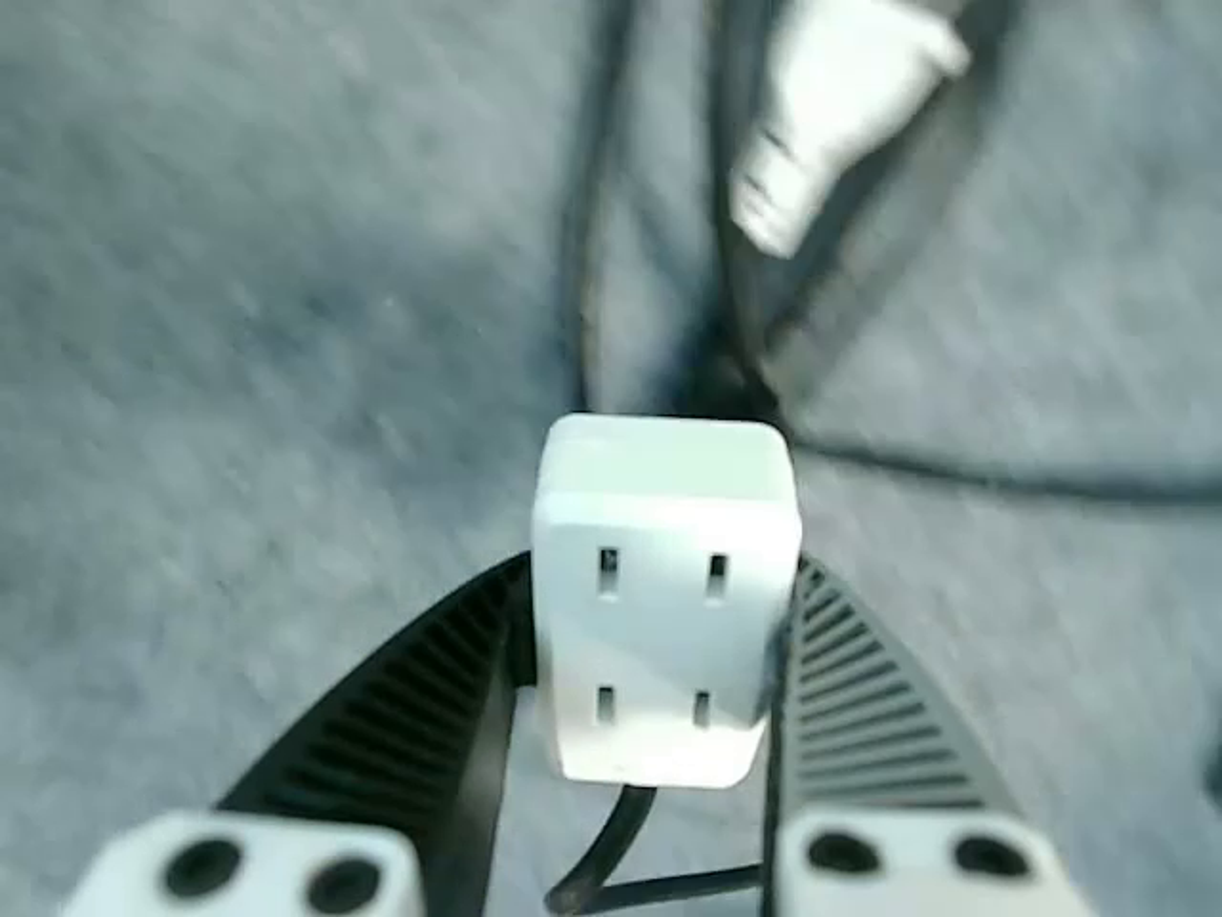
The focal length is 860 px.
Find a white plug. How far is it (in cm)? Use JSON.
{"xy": [669, 524], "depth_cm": 11.0}
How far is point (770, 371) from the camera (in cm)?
17.1
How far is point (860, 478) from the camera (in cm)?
18.0
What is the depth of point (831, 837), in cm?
7.7
